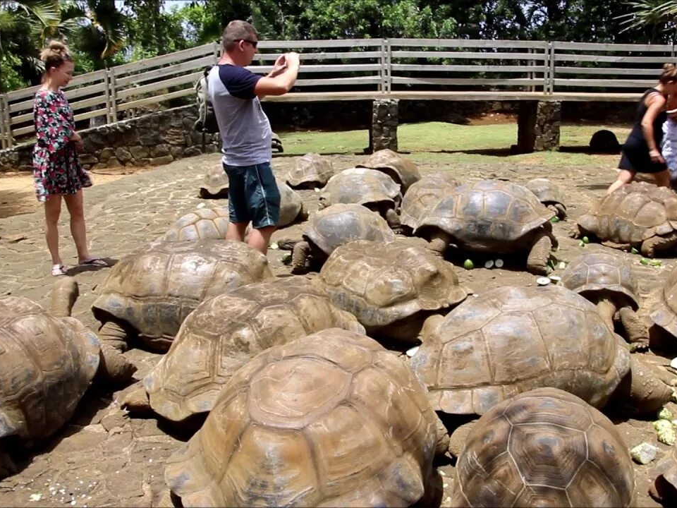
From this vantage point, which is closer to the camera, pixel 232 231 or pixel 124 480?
pixel 124 480

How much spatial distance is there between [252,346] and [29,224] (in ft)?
25.2

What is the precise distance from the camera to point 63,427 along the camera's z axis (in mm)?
4240

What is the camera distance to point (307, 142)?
20220 mm

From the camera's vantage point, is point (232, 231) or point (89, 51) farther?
point (89, 51)

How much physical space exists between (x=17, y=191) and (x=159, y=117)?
359 centimetres

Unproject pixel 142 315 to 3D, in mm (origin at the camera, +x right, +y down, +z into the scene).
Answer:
(-1484, 464, 5084)

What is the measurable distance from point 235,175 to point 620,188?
4763mm

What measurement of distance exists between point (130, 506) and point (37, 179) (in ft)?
14.2

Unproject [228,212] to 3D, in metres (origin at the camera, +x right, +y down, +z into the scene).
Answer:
(-1.08, -0.41, 6.58)

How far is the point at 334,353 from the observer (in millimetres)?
3115

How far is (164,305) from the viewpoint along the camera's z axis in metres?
5.02

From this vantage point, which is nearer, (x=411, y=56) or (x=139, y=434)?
(x=139, y=434)

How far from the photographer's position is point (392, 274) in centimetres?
514

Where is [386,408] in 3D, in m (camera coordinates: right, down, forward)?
(0.22, 0.71, 2.99)

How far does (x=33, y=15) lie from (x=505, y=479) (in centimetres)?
2361

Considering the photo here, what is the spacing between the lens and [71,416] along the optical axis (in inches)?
168

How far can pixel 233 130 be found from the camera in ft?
18.7

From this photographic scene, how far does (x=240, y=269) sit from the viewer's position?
5119 mm

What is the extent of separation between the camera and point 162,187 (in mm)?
12072

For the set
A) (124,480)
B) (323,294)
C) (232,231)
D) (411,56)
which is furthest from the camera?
(411,56)

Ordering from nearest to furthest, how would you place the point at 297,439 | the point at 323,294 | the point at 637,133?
the point at 297,439, the point at 323,294, the point at 637,133

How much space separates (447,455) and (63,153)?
16.8 feet
